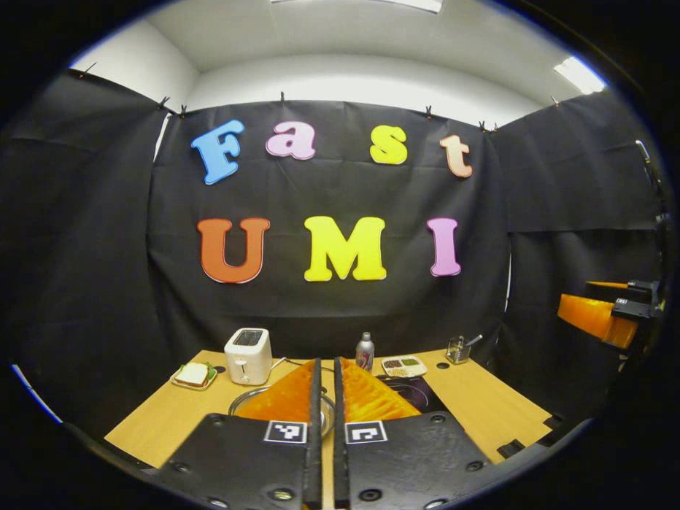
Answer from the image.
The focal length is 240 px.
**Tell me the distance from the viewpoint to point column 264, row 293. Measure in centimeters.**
88.4 cm.

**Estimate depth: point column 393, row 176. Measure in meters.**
1.000 m.

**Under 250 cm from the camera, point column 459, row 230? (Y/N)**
Y.

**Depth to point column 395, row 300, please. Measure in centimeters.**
98.8 cm.

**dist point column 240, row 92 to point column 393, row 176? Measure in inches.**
40.8 in.

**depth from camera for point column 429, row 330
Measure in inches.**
40.1 in.

